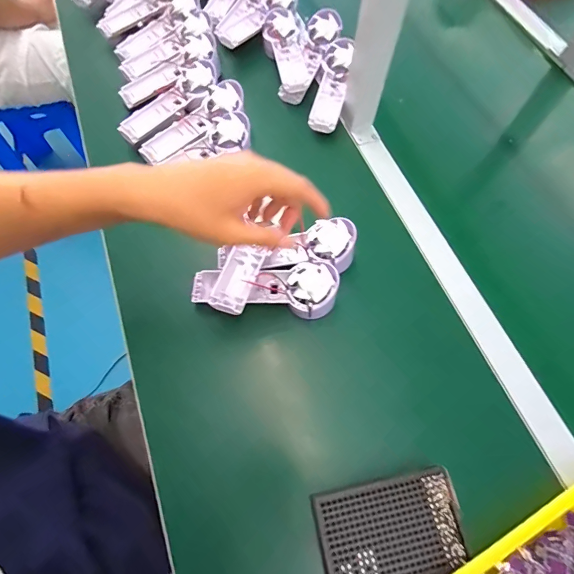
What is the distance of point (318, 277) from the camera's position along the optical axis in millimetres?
412

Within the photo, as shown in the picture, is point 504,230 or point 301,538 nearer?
point 301,538

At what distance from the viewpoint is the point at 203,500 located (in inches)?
18.35

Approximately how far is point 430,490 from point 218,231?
12.93 inches

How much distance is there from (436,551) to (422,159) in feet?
3.09

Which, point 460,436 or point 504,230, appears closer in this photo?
point 460,436

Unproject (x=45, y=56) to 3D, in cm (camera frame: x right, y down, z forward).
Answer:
(-61.9, -58.9, 90.2)

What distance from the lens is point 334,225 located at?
17.32 inches

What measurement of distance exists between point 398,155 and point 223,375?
83.7 cm

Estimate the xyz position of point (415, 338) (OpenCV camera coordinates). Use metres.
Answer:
(0.188, 0.074, 0.514)

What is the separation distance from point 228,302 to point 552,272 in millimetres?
811

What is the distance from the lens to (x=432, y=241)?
0.54 metres

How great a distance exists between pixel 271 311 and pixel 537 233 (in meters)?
0.72

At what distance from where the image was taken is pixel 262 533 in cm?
44.6

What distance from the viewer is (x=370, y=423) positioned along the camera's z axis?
1.614 ft

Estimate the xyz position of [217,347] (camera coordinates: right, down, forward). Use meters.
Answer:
(-0.104, 0.090, 0.528)

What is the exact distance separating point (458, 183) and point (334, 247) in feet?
2.36

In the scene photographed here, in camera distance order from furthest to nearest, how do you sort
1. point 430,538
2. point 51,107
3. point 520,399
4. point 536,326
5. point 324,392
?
point 51,107 → point 536,326 → point 324,392 → point 520,399 → point 430,538

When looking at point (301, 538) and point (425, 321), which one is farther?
point (425, 321)

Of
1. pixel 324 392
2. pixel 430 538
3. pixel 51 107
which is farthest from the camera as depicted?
pixel 51 107

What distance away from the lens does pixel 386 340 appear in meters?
0.53

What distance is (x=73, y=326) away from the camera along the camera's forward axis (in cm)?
112.7

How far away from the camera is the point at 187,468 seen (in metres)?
0.48
